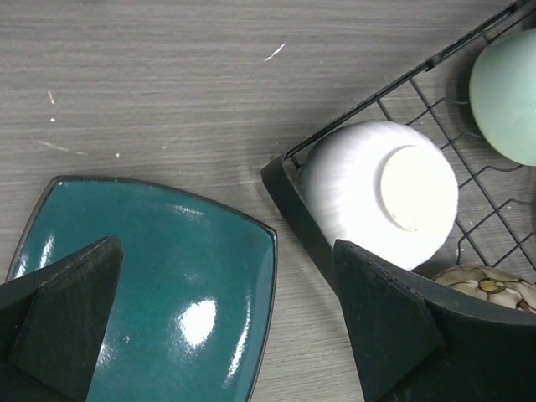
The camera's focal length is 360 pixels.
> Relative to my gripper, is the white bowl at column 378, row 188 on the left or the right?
Right
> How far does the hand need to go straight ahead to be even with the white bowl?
Approx. 0.063 m
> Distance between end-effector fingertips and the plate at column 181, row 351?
Approx. 0.148 m
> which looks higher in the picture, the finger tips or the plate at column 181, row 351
The finger tips
